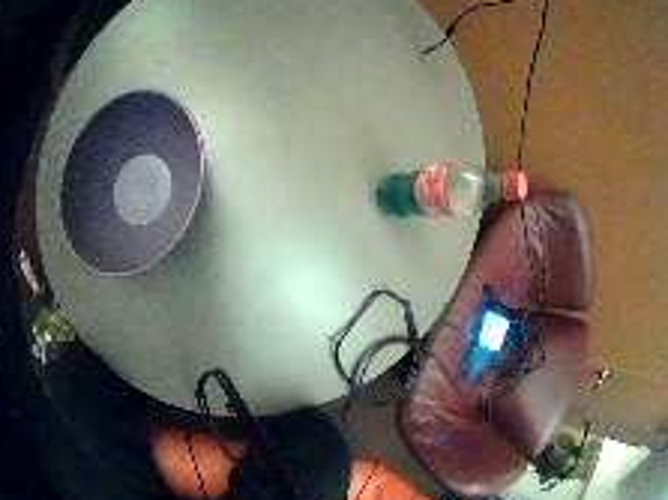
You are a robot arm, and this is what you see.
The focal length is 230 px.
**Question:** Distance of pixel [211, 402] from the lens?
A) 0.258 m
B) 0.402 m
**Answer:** A

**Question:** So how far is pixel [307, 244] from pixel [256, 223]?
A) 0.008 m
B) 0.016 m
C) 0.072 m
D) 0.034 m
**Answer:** C

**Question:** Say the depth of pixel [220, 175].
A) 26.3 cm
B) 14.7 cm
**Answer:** A

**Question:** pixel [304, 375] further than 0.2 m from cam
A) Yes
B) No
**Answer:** A

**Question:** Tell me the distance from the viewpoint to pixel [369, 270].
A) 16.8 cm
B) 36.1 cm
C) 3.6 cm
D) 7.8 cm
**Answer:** B

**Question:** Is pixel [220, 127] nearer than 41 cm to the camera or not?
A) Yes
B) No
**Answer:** A

